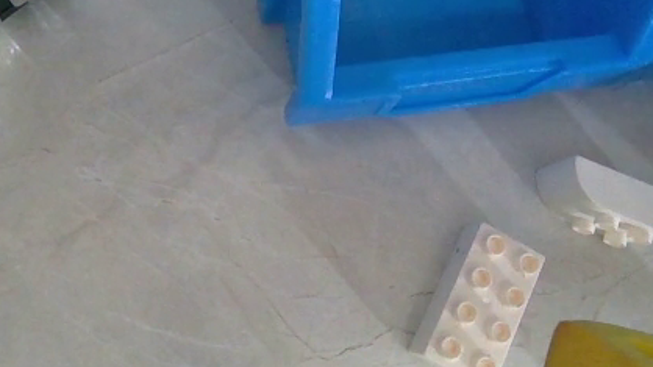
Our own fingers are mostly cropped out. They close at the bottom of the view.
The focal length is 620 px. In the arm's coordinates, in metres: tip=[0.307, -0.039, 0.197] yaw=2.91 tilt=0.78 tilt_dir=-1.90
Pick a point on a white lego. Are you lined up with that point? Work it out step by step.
White lego: at (480, 306)
Spot straight below the gripper: (198, 340)
Error right in the picture: about 0.117 m
Error up in the picture: about 0.012 m
Picture right, in the arm's axes = (cos(yaw), sin(yaw)) = (cos(2.91), sin(2.91)) = (-0.973, 0.230)
Picture up, in the arm's axes = (-sin(yaw), cos(yaw)) = (-0.230, -0.973)
Move = error right * picture right + error up * picture up = 0.117 * (-0.973, 0.230) + 0.012 * (-0.230, -0.973) = (-0.117, 0.015) m
Goal = tip + move = (0.307, -0.039) + (-0.117, 0.015) = (0.190, -0.024) m
Length of the move = sqrt((-0.117)^2 + 0.015^2) = 0.118 m
Lined up (within 0.02 m)? 0.118 >= 0.02, so no
